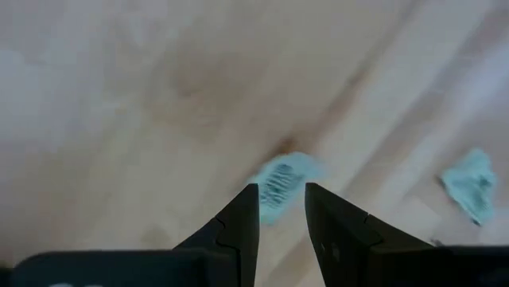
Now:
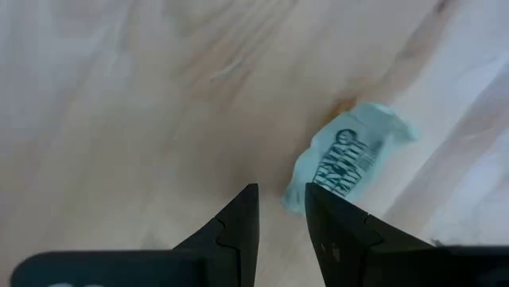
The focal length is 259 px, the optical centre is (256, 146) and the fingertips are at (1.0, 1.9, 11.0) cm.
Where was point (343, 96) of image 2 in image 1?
[285, 136]
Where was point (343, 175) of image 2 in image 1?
[278, 193]
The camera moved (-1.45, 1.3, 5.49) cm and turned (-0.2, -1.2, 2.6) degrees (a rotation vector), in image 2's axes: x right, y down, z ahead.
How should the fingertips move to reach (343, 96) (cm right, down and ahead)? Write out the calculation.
Same point in image 1: (285, 136)
Lens distortion: small
With the camera's turn undone = (285, 136) rotated by (0.2, 1.2, -2.6) degrees = (290, 134)
Disparity in x = 290 - 343 = -53 px
Pixels from centre = 290 - 256 = 34 px
Depth = (focal length × move right - pixels from centre × move ahead) / disparity = (259 × (-1.45) - 34 × 5.49) / (-53) = (-375.55 - 186.66) / (-53) = -562.21 / (-53) = 10.6 cm
Right of the camera = (x - centre x) × depth / focal length = (343 - 256) × 10.6 / 259 = 3.6 cm
Down from the camera = (y - centre y) × depth / focal length = (96 - 146) × 10.6 / 259 = -2.0 cm
Offset = (right, down, depth) - fingertips = (3.6, -2.0, 10.6) - (1.0, 1.9, 11.0) = (2.6, -3.9, -0.4) cm
Between the fingers? no
